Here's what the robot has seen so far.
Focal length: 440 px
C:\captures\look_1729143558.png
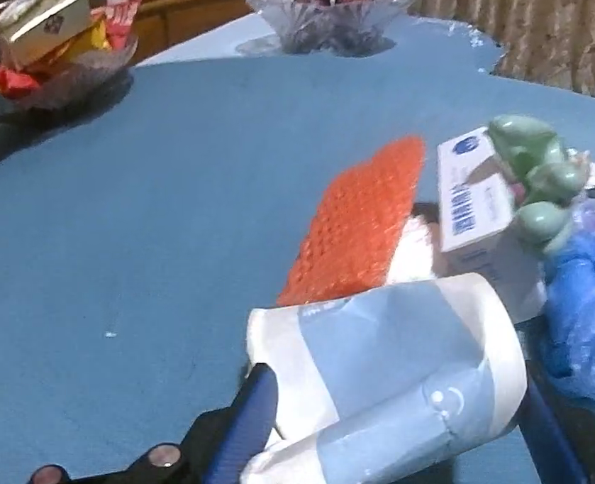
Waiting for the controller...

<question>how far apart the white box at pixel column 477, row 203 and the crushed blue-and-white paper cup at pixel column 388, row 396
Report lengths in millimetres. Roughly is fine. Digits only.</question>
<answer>112</answer>
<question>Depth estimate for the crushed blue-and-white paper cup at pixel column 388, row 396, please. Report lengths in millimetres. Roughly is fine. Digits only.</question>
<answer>100</answer>
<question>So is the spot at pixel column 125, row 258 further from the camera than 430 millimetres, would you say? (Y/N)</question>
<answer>N</answer>
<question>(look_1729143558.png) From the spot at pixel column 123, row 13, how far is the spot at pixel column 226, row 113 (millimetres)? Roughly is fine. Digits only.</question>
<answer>314</answer>
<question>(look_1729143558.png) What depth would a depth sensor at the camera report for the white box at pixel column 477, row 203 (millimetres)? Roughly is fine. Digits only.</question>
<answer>179</answer>
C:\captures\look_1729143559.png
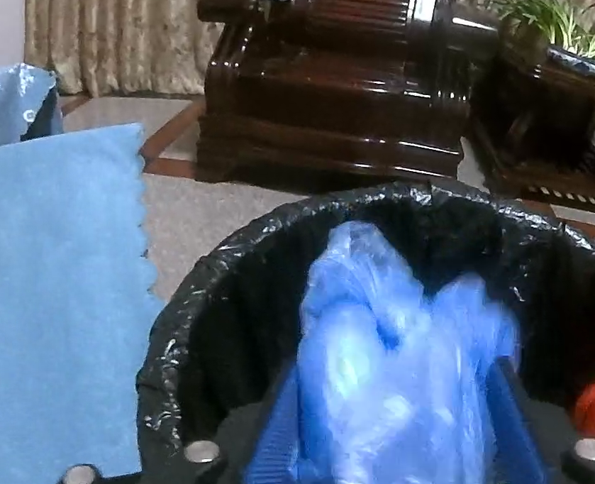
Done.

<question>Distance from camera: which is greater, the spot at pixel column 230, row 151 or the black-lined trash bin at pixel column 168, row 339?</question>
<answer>spot at pixel column 230, row 151</answer>
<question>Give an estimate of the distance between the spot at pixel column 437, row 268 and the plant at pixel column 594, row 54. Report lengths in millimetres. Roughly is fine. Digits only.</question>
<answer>1358</answer>
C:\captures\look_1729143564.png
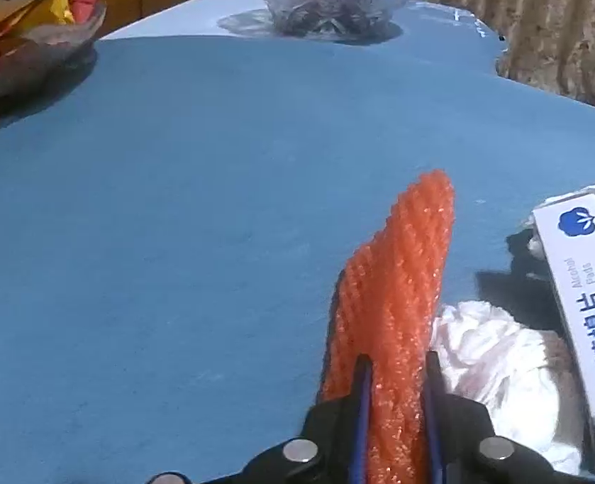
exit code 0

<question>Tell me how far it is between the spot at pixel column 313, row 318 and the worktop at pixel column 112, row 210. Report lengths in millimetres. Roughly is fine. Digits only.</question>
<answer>139</answer>
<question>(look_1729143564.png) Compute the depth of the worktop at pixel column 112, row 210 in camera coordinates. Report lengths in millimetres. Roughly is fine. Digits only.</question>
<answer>239</answer>
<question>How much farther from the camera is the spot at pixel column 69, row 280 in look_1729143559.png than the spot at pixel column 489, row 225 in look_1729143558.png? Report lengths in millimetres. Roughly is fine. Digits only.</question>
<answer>111</answer>
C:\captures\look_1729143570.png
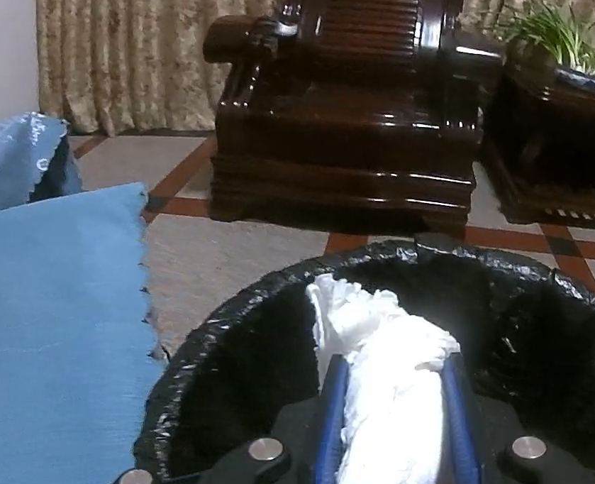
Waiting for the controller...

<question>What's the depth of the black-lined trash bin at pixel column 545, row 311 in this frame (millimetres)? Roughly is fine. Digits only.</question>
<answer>286</answer>
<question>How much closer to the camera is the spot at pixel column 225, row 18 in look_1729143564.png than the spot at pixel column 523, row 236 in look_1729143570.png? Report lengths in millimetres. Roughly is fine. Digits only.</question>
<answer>660</answer>
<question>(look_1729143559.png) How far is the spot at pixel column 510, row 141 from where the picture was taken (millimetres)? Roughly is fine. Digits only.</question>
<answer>1283</answer>
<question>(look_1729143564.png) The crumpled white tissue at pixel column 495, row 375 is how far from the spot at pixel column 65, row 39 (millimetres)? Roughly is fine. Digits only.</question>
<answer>433</answer>
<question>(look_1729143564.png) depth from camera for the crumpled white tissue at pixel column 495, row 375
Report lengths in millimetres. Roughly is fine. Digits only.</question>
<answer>127</answer>
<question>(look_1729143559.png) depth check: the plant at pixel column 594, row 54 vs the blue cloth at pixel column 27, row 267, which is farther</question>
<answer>plant</answer>
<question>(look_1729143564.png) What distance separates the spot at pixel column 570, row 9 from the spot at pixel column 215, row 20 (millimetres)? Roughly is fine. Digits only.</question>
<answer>1797</answer>
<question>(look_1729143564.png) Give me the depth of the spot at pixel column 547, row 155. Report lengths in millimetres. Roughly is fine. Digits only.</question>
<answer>299</answer>
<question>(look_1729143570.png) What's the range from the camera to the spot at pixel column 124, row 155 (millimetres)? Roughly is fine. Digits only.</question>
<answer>1922</answer>
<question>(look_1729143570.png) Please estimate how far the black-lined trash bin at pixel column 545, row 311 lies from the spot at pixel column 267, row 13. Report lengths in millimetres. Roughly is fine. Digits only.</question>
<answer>1866</answer>
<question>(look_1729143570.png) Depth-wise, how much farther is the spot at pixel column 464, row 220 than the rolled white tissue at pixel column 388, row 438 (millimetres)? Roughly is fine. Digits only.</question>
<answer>1106</answer>
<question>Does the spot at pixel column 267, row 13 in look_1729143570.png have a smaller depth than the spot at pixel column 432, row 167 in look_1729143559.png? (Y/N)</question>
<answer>N</answer>
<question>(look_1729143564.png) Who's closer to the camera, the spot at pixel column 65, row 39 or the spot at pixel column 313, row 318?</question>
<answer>spot at pixel column 313, row 318</answer>
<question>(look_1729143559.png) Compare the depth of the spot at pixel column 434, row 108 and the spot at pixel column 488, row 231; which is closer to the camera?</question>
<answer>spot at pixel column 488, row 231</answer>
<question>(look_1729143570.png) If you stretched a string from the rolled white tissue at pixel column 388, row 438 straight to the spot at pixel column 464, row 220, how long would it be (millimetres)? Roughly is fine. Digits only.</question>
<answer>1203</answer>
